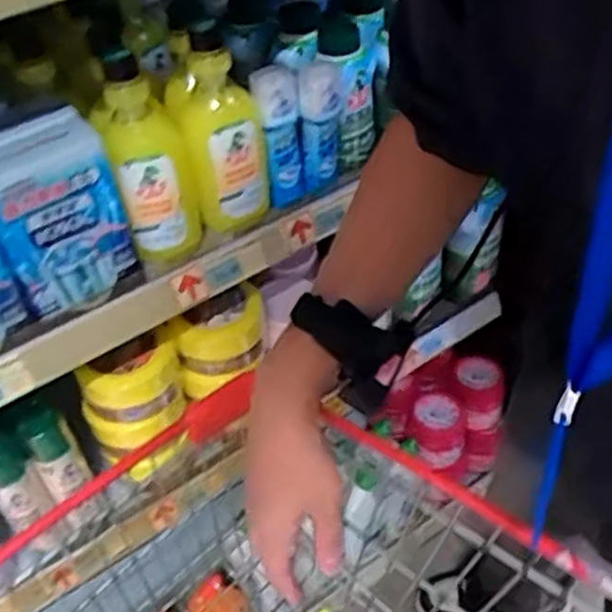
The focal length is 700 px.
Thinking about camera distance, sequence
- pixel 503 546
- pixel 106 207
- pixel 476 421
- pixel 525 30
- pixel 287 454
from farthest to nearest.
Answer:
pixel 476 421 → pixel 503 546 → pixel 106 207 → pixel 287 454 → pixel 525 30

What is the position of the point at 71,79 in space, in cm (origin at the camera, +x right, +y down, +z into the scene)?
(-22.6, -21.8, 67.3)

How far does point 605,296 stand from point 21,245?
1.508ft

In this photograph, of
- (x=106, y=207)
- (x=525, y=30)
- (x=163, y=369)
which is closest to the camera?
(x=525, y=30)

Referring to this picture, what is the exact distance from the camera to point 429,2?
36.5 cm

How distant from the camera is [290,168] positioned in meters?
0.739

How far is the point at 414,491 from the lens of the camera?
1177mm

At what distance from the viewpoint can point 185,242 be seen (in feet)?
2.293

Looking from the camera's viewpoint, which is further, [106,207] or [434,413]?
[434,413]

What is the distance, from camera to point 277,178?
2.415 ft

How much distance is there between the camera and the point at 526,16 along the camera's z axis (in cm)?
31.6

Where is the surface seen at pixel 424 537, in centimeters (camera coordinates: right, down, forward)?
(20.8, 40.7, 124.1)

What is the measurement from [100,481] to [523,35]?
1.444 ft

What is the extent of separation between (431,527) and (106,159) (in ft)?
3.014

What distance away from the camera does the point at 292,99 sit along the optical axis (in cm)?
69.3

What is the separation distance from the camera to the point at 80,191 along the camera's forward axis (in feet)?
1.945

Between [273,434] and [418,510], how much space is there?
830 mm

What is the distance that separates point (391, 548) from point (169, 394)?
60.3 cm

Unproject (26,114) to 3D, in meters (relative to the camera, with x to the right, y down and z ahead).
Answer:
(-0.246, -0.168, 0.615)

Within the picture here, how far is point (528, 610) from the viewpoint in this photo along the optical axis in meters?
1.218

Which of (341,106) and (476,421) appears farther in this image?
(476,421)

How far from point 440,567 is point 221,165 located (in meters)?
0.914
